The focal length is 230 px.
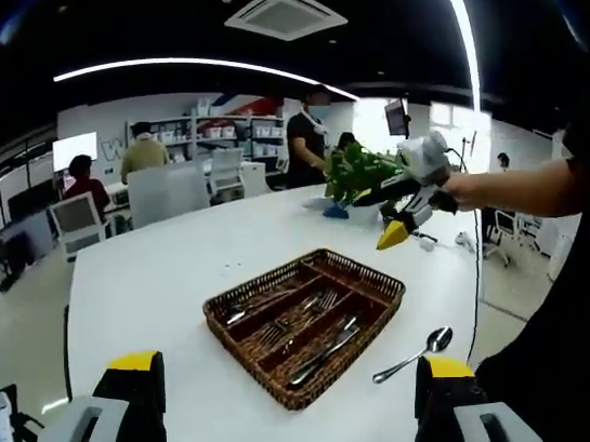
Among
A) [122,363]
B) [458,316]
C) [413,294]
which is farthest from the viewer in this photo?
[413,294]

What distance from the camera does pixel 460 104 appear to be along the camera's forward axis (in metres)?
3.562

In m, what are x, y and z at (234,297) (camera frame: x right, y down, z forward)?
(-0.123, 0.153, 0.431)

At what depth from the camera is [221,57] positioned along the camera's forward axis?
9.926ft

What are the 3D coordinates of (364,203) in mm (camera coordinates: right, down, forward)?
(130, -34, 417)

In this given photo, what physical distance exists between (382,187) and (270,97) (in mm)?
6042

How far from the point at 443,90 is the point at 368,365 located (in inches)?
199.95

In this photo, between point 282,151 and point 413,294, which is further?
point 282,151

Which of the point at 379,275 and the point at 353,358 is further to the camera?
the point at 379,275

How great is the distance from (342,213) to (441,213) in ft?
2.247

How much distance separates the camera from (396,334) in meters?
0.368

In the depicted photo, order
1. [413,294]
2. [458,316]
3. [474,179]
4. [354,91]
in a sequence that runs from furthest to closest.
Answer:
[354,91] → [413,294] → [458,316] → [474,179]

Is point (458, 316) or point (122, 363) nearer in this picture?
point (122, 363)

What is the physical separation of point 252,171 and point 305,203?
2.146 metres

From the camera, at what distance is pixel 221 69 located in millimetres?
4076

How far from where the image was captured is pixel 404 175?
0.358m

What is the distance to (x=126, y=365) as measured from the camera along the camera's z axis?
6.1 cm

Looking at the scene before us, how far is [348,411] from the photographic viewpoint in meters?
0.229

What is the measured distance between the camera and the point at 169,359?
29.6 cm

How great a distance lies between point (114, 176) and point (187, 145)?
1.820 m

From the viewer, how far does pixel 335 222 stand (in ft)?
3.073

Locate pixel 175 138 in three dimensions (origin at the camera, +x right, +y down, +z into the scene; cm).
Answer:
(-250.6, -182.1, 419.3)

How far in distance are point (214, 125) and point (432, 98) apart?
5022mm
